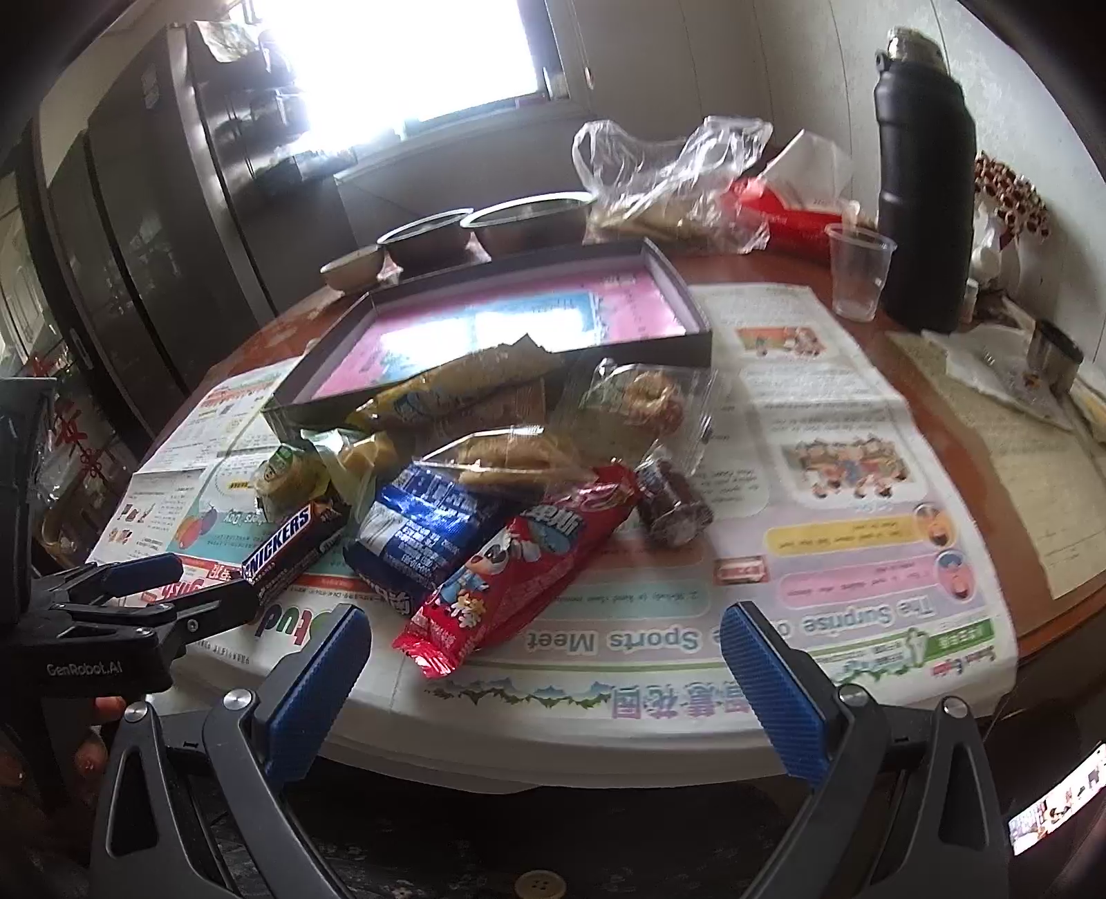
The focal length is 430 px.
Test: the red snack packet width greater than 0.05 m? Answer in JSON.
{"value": false}
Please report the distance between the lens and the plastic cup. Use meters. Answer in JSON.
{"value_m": 0.238}
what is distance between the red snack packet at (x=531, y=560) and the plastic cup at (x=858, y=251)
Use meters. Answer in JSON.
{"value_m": 0.349}
